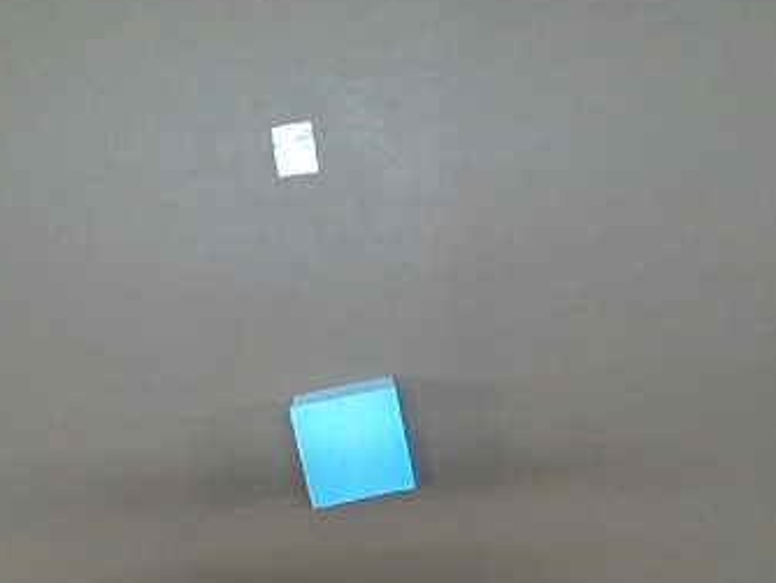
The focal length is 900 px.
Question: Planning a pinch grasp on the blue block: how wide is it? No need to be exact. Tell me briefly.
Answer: The span of the blue block from edge to edge is 0.06 m.

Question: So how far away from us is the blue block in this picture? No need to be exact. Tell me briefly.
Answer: Measured from the camera, the blue block is 0.54 m away.

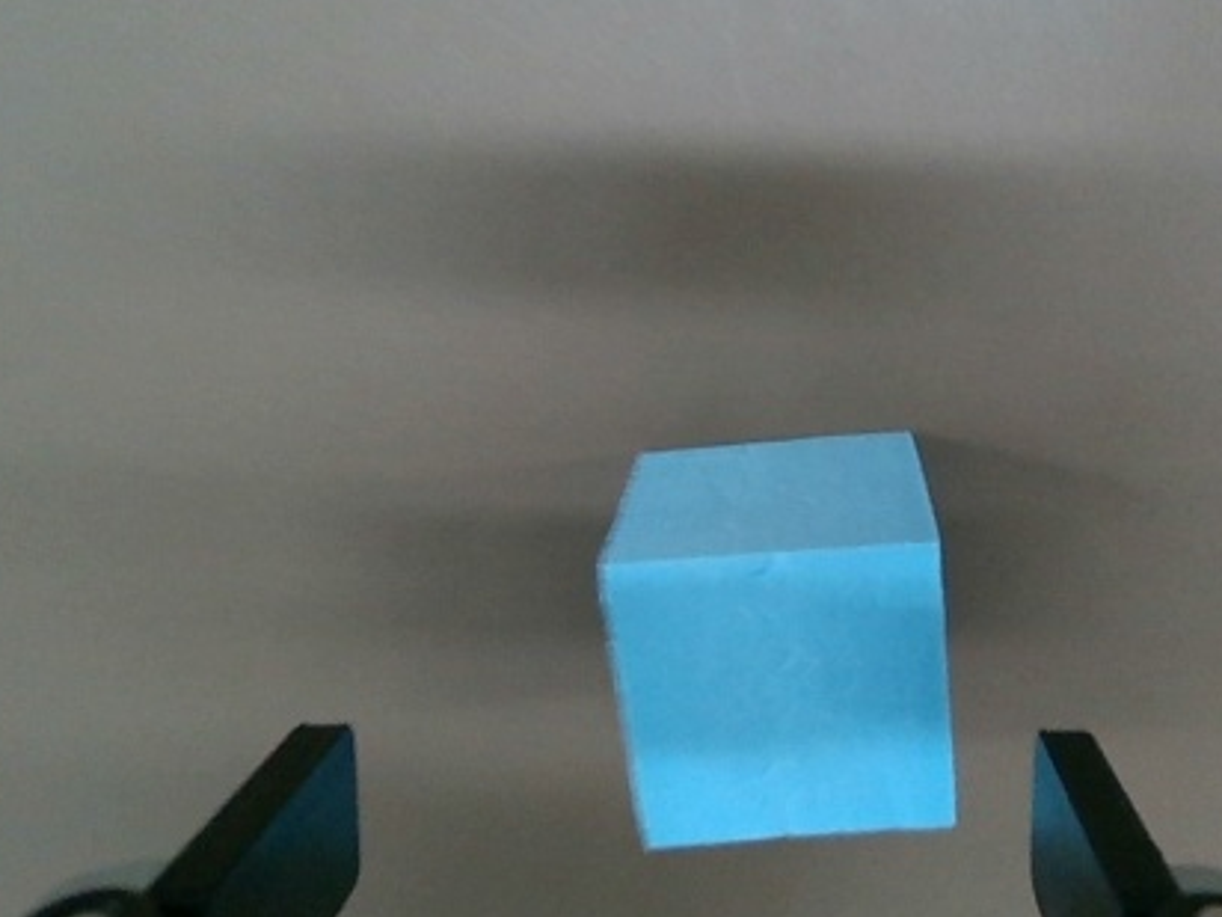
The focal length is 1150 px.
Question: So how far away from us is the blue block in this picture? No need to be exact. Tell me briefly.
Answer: Measured from the camera, the blue block is 0.19 m away.

